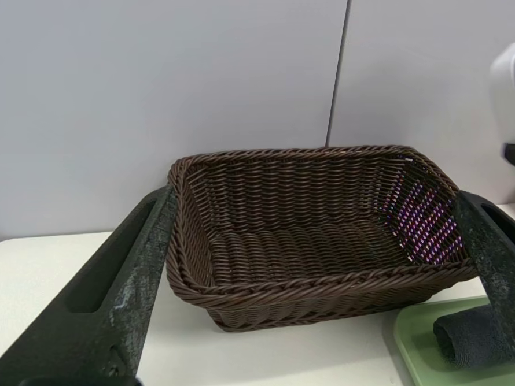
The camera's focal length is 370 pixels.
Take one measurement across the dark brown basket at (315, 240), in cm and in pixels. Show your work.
Real span ≈ 18.8 cm
Edges: (307, 149), (327, 319)
Apparent span = √((327 − 307)² + (319 − 149)²) = 171 px
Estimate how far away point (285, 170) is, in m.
0.430
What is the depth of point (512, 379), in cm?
33.7
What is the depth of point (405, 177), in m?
0.456
